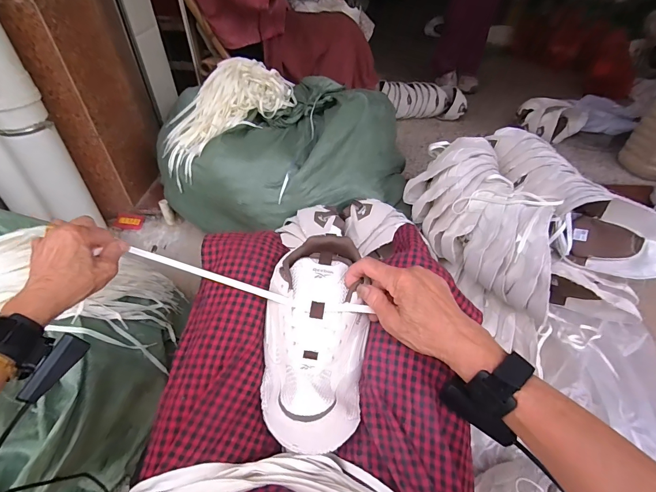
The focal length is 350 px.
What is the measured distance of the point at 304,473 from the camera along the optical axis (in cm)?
34.2

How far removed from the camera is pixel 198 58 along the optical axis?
1278mm

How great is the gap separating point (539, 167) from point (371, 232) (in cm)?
41.7

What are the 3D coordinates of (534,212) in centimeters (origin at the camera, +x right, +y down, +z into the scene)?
(41.4, -6.8, 70.1)

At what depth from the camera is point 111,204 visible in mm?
1050

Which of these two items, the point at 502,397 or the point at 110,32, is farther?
the point at 110,32

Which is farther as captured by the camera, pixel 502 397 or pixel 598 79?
pixel 598 79

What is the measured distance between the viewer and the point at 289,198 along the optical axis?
2.662ft

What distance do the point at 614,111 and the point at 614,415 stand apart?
1412 mm

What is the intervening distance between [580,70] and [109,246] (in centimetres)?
211.1

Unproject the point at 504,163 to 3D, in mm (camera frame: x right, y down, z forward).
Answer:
(421, -197, 830)

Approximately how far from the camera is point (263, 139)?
863 mm

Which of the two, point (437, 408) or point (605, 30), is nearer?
point (437, 408)

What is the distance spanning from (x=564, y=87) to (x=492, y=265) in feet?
5.331

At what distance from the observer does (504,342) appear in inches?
28.71

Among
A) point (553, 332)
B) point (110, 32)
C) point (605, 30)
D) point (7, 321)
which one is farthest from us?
point (605, 30)

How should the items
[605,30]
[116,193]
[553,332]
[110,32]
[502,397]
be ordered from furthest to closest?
[605,30], [116,193], [110,32], [553,332], [502,397]

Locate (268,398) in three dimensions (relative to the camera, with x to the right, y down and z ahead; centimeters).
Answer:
(-6.5, 16.6, 38.0)

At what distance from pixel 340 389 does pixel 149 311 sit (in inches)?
17.58

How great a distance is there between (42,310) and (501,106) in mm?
1736

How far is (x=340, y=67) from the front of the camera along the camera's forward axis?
3.858ft

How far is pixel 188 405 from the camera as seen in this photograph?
36.9 cm

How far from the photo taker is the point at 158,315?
26.43 inches
